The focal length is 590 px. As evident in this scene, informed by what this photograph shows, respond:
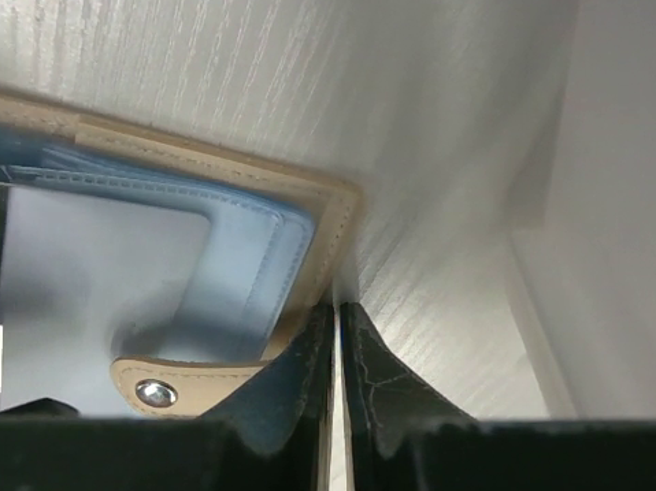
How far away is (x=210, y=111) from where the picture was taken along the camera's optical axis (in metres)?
0.108

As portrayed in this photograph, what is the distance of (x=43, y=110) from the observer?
106 millimetres

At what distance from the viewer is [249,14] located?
0.096m

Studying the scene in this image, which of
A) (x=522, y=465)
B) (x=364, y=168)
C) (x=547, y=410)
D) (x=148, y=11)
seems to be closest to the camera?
(x=522, y=465)

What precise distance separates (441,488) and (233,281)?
0.331 feet

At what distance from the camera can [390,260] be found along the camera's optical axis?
5.35 inches

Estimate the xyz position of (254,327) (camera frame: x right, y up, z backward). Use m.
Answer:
(-0.017, -0.019, -0.137)

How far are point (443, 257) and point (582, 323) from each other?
0.039 metres

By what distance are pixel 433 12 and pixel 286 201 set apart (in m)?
0.046

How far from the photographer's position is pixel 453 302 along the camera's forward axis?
147mm

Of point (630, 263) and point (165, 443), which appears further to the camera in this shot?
point (630, 263)

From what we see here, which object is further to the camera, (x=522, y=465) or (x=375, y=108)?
(x=375, y=108)

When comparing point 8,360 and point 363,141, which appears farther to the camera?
point 8,360

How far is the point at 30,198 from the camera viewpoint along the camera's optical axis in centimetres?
11.1

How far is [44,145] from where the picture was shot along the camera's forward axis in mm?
109

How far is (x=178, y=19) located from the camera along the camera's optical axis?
9.7 centimetres

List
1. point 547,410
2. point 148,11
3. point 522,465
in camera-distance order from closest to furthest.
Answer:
1. point 522,465
2. point 148,11
3. point 547,410

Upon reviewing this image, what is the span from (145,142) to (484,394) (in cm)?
12.2

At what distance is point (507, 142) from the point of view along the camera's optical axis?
0.116 metres

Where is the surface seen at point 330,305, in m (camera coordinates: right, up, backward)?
(0.001, -0.014, -0.141)

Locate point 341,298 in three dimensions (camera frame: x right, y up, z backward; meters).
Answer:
(0.003, -0.013, -0.142)

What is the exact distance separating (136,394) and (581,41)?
0.397 feet

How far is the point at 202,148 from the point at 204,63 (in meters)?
0.017
